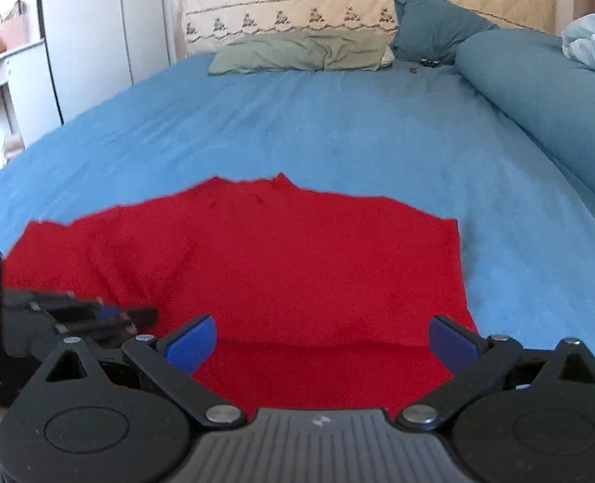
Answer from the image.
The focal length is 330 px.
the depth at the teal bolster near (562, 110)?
~373 mm
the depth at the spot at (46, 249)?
~317 mm
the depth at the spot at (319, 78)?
~904 mm
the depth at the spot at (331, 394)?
~191 mm
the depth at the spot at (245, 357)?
~215 mm
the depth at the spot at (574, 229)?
~282 mm
